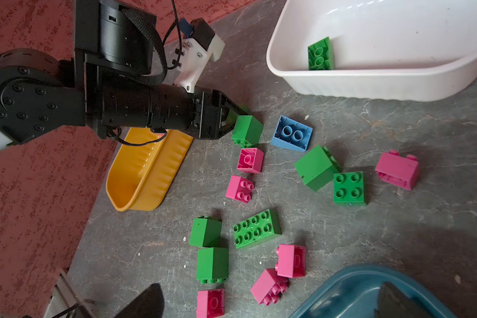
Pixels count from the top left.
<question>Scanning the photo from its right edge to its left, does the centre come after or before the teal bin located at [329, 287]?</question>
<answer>after</answer>
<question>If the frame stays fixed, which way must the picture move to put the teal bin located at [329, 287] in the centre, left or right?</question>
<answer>left</answer>
